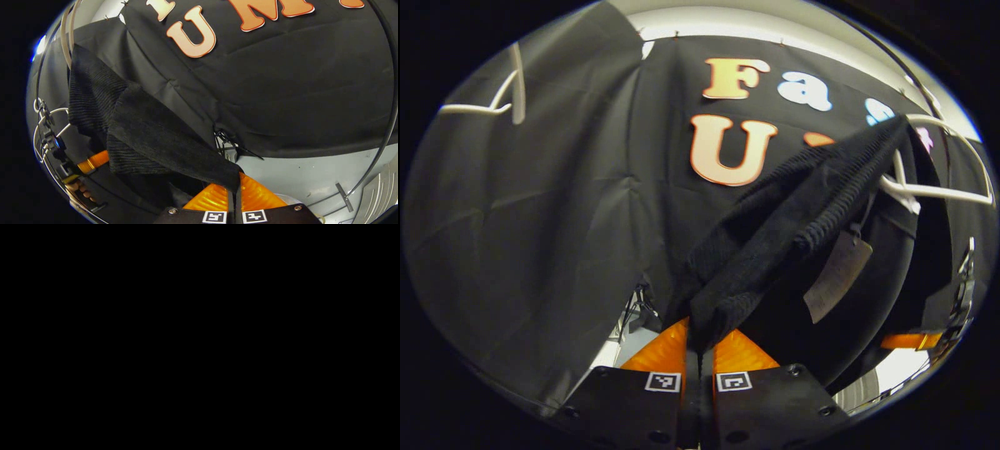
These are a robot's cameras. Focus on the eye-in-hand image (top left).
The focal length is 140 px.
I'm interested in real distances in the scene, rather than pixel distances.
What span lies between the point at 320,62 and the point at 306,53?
3.51 inches

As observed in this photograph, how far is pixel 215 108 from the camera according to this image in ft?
3.641

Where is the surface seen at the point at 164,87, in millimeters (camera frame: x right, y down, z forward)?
(-282, -215, 1083)

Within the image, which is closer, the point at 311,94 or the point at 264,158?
the point at 311,94

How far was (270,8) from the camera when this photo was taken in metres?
0.400

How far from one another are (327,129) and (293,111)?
29.6cm

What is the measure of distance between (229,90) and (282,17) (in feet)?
1.999

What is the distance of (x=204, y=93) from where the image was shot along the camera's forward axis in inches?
41.76

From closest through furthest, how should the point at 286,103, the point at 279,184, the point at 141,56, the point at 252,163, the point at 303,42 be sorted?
the point at 303,42 < the point at 286,103 < the point at 279,184 < the point at 141,56 < the point at 252,163

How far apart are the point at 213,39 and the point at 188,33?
182 millimetres

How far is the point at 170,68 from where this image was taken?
3.431 ft

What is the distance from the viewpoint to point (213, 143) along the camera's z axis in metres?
1.175

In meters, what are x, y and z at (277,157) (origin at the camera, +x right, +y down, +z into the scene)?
(0.674, 0.472, 1.035)

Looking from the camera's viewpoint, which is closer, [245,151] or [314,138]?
[314,138]

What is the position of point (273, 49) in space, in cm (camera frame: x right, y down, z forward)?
(34.3, -34.4, 53.8)

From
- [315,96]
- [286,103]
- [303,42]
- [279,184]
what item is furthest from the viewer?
[279,184]

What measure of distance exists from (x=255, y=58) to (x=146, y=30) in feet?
3.021

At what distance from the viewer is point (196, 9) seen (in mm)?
592

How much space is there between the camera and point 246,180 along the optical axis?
11.7 cm

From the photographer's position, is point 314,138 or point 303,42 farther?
point 314,138

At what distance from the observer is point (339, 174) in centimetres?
49.5

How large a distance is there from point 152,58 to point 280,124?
3.745 ft

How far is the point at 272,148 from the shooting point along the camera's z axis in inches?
41.31
